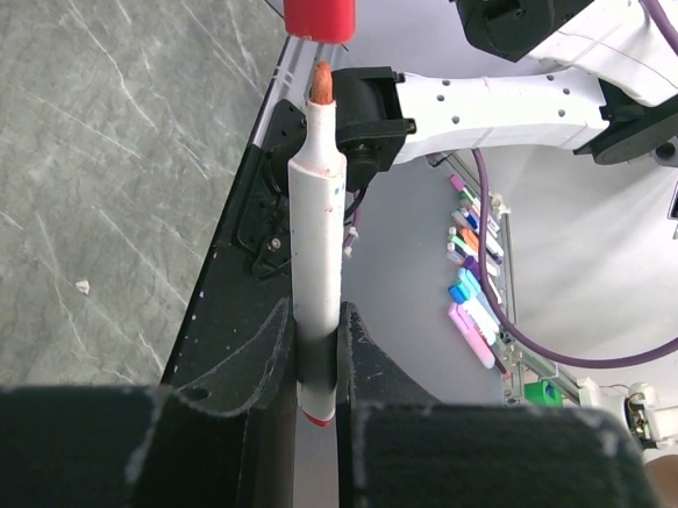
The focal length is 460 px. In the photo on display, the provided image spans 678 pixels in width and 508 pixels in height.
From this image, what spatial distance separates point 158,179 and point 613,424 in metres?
0.38

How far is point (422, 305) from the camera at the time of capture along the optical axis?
590 millimetres

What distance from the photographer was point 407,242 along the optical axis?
61.1 centimetres

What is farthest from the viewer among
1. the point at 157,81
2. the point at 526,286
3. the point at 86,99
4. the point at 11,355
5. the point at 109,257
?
the point at 526,286

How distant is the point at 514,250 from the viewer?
1100 mm

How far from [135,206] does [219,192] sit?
8.2cm

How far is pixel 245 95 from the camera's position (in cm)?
47.5

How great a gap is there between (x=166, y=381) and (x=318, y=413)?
222mm

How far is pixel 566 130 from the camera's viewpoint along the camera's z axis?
0.38 m

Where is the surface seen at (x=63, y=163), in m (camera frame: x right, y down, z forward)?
(-0.192, -0.063, 0.316)

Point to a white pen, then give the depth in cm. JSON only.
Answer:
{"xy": [318, 208], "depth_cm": 10.0}

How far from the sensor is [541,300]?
4.153 feet

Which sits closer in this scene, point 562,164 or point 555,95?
point 555,95

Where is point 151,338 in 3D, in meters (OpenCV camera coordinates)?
(-0.133, 0.060, 0.322)

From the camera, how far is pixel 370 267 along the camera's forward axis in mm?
533

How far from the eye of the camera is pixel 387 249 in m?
0.57

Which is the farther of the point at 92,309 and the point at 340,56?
the point at 340,56

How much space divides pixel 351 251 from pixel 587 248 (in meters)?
0.80
